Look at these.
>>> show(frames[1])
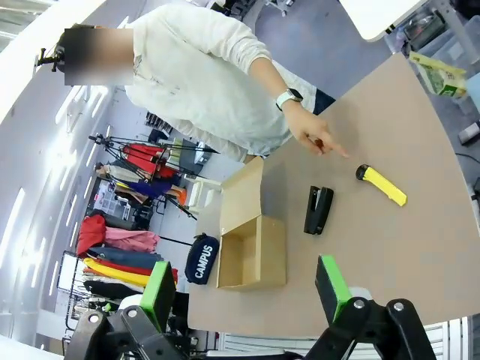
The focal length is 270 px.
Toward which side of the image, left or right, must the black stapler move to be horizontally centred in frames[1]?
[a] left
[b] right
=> [a] left
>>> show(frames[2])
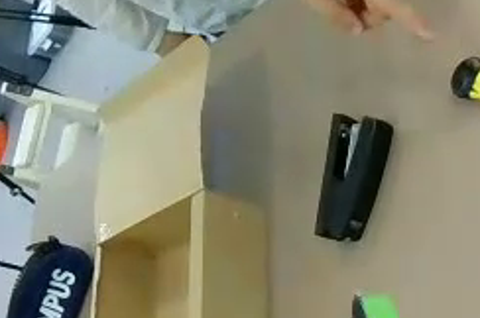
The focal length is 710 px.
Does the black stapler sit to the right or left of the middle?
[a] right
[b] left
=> [a] right
